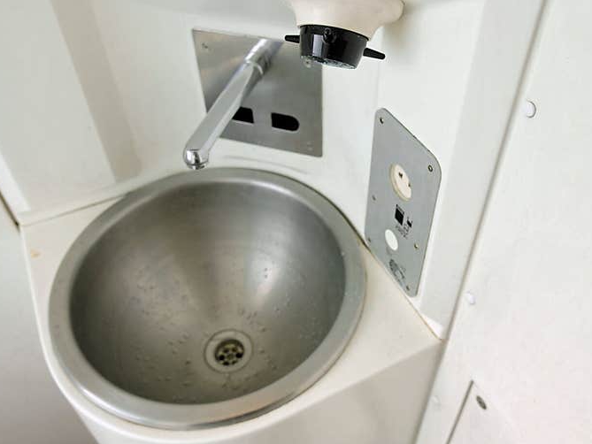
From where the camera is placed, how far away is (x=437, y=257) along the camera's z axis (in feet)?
1.94

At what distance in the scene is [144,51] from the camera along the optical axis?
2.58ft

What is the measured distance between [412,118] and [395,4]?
12 centimetres

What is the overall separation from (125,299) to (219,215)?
0.21 metres

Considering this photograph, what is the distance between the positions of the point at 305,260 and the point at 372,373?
27cm

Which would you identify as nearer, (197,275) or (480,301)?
(480,301)

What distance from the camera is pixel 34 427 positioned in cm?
116

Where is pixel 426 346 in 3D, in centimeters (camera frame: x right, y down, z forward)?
(17, 16, 68)

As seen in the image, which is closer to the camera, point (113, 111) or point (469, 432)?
point (469, 432)

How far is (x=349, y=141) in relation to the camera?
0.75 m

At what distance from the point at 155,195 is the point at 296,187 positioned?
0.79ft

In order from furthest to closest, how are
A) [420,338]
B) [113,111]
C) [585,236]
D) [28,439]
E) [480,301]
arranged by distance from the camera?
[28,439], [113,111], [420,338], [480,301], [585,236]

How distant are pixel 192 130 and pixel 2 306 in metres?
0.48

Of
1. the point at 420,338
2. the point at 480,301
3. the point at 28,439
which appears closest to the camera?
the point at 480,301

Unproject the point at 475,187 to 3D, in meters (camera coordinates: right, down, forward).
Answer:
(0.18, -0.03, 0.52)

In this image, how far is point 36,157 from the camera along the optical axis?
2.60 feet

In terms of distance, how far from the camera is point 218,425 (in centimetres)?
62

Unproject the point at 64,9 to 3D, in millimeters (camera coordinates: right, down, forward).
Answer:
(-302, -277, 692)

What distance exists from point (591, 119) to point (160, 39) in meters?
0.60

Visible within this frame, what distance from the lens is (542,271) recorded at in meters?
0.47

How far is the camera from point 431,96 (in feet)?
1.66

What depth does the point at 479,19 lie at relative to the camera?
1.35 ft

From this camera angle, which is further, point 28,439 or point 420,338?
point 28,439
